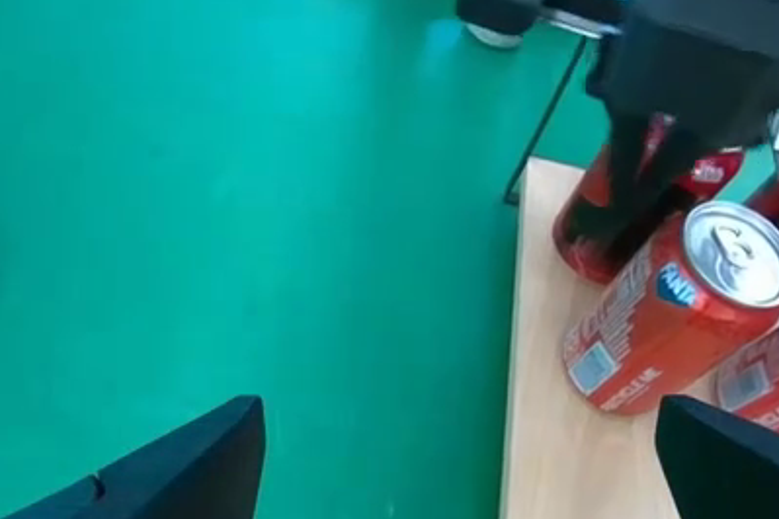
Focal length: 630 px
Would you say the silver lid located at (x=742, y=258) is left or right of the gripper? right
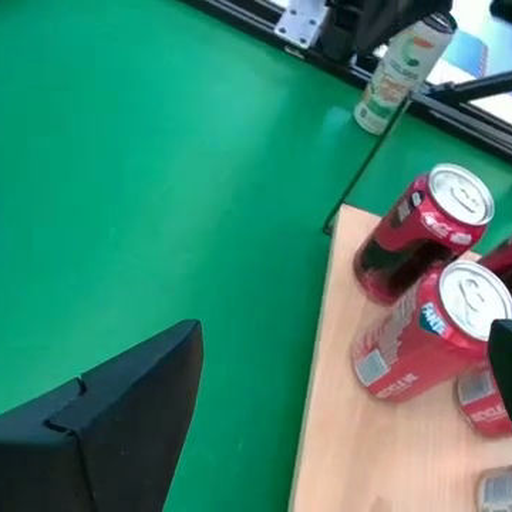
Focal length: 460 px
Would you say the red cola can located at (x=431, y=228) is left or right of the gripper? right
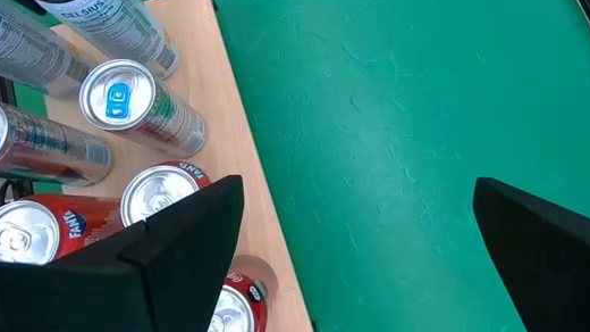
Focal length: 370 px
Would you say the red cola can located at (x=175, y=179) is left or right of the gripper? left
